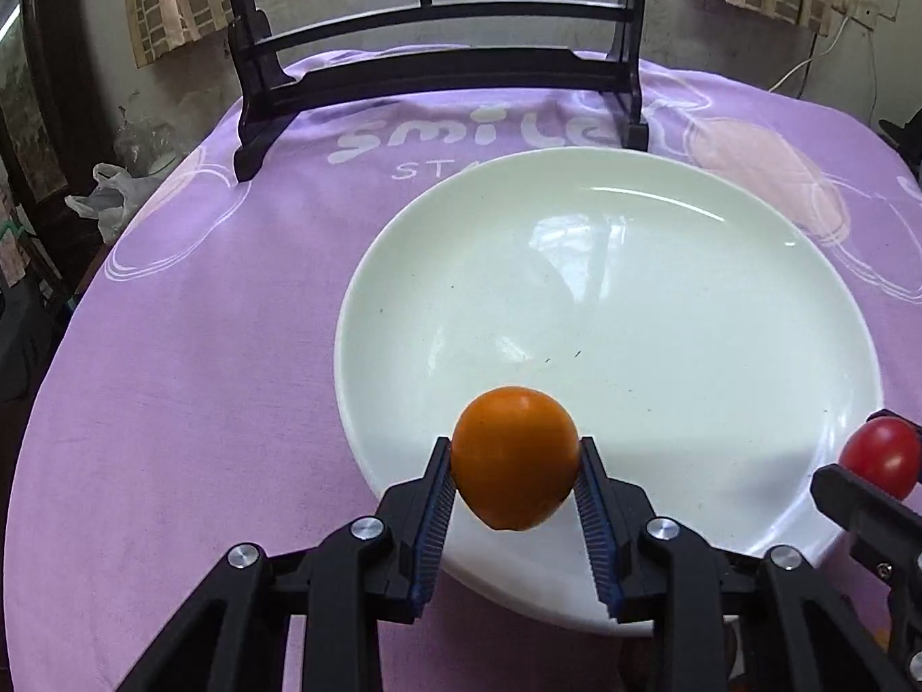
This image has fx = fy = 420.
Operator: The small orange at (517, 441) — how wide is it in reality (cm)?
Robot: ~3.4 cm
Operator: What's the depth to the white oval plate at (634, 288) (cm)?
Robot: ~21.0 cm
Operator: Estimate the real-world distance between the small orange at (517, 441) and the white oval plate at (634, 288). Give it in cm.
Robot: ~13.6 cm
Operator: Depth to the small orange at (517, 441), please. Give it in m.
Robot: ~0.101 m
